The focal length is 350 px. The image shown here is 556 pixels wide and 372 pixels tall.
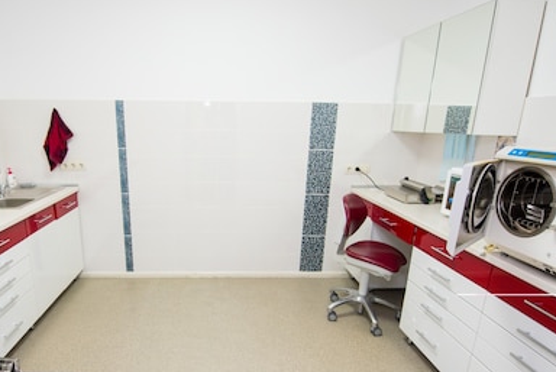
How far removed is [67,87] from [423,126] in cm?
295

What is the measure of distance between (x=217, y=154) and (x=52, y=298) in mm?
1850

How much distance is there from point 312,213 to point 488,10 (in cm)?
188

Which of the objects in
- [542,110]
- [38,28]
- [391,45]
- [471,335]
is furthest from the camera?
[391,45]

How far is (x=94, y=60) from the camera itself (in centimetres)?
294

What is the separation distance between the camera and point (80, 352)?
2087 millimetres

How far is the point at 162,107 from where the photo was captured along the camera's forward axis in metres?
3.08

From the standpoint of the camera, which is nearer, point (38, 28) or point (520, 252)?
point (520, 252)

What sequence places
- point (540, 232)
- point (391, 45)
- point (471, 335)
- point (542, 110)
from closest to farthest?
point (540, 232) → point (471, 335) → point (542, 110) → point (391, 45)

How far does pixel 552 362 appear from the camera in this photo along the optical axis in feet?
5.06

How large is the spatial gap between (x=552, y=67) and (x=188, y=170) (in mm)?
2549

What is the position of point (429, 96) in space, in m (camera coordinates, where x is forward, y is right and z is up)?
(2.97, 1.09, 0.65)

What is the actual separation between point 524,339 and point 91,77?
3.38 m

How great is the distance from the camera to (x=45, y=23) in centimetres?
284

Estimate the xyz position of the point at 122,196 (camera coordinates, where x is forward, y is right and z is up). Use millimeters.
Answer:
(3111, -1468, -99)

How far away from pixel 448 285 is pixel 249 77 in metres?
2.23

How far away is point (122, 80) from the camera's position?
3004 mm

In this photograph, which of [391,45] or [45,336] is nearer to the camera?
[45,336]

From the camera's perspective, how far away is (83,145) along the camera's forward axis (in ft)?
9.79

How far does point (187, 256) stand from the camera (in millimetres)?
3321

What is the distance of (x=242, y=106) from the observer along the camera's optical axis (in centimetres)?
322

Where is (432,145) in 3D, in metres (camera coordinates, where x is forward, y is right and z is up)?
(3.43, 1.30, 0.32)
